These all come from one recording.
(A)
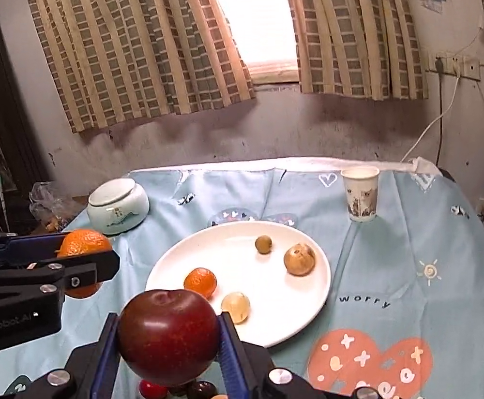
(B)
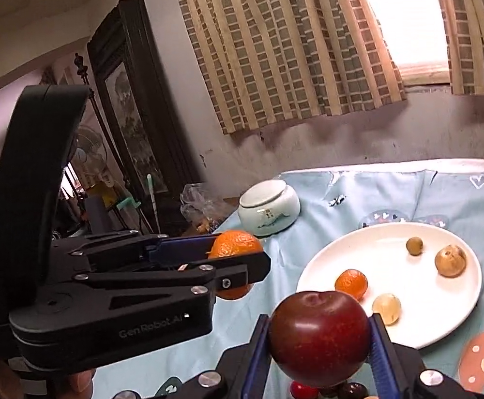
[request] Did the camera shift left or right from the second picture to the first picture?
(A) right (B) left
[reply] A
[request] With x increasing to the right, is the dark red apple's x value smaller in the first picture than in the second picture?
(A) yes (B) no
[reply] A
